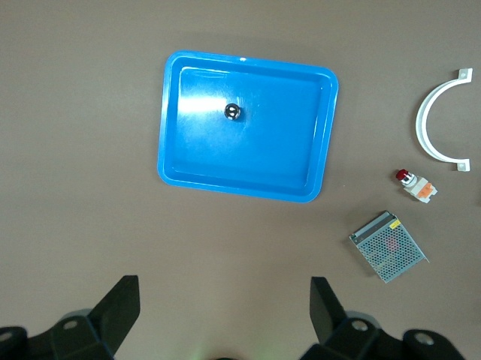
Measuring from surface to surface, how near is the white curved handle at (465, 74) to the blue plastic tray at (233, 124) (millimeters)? 166 millimetres
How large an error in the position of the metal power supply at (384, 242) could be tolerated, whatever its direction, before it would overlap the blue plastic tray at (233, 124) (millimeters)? 121 millimetres
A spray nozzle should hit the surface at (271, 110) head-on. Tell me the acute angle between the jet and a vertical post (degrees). 0 degrees
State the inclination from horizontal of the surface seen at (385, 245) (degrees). 3 degrees
